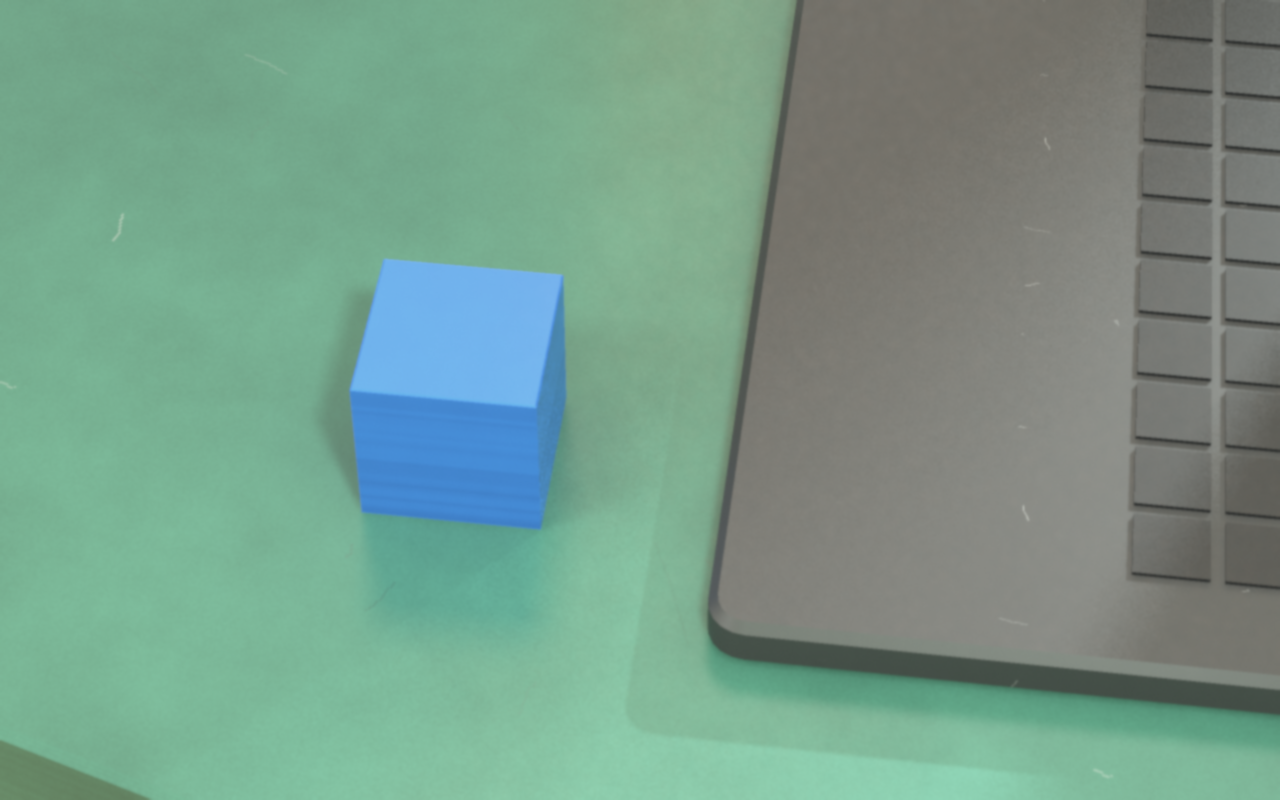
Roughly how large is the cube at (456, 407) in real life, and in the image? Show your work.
Real size ≈ 5.4 cm
Opposite edges: (446, 519), (470, 267)
Size in the image = sqrt((470 - 446)^2 + (519 - 267)^2) = 253 px
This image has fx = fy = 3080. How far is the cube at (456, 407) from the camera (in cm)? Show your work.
Depth = focal length * real size / size in the image = 3080 * 5.4 / 253 = 65.7 cm
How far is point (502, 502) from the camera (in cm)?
64.9
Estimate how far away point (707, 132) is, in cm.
74.1
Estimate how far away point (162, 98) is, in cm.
74.9
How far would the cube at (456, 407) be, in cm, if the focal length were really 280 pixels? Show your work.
Depth = focal length * real size / size in the image = 280 * 5.4 / 253 = 6.0 cm
